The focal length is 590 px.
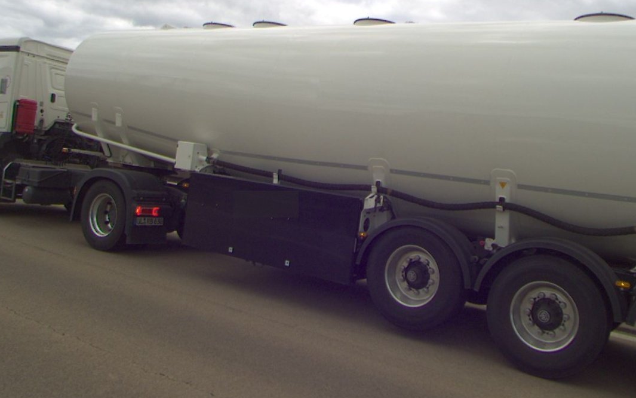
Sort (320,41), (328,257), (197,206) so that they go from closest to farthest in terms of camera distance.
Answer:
(328,257), (320,41), (197,206)

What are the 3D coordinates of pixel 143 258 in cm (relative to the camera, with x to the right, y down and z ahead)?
(-246, 80, 850)

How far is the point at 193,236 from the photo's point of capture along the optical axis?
29.4ft

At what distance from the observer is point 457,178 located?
5.81 m

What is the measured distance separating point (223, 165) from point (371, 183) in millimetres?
2000

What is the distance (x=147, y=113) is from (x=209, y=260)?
2.28 meters

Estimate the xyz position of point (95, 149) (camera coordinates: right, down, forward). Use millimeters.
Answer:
(-3826, -824, 10328)

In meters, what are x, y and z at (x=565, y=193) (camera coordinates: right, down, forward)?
(2.26, -0.05, 5.29)

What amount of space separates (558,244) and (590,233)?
15.3 inches

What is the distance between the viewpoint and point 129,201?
844 cm

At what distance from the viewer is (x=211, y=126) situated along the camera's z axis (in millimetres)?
7711

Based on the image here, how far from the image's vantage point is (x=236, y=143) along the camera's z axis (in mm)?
7544

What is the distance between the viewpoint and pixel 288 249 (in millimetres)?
6692

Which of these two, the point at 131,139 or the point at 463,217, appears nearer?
the point at 463,217

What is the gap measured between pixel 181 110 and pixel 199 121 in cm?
37

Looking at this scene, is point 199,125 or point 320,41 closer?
point 320,41

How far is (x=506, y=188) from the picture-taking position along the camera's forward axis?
5568mm

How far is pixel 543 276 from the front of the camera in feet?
18.3

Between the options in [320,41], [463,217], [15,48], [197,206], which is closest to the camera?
[463,217]

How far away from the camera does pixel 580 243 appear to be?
559cm

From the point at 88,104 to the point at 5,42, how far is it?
243cm

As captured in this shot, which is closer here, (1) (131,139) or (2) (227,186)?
(2) (227,186)

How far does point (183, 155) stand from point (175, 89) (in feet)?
3.04
